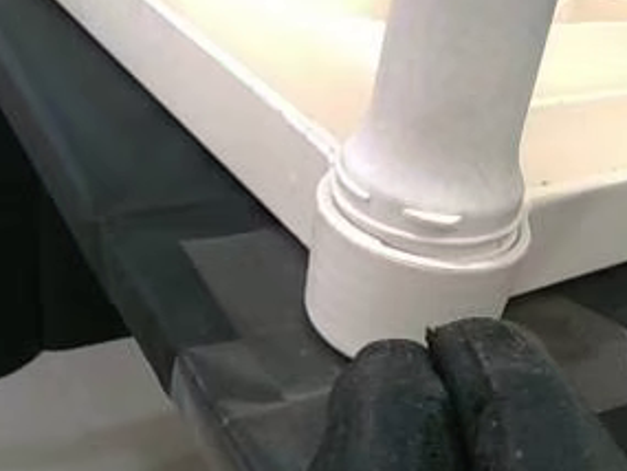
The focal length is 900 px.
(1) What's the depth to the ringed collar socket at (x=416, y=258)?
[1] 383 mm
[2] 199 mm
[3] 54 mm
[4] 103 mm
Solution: [2]
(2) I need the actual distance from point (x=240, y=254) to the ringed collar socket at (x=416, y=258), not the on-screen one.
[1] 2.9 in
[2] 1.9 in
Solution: [1]
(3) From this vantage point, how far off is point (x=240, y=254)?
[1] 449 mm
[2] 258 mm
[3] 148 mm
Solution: [2]
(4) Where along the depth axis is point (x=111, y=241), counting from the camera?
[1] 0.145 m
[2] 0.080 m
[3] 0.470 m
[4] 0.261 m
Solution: [4]
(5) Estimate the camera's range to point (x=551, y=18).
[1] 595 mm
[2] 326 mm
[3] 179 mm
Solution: [3]
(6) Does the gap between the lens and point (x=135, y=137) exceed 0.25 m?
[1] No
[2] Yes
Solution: [2]
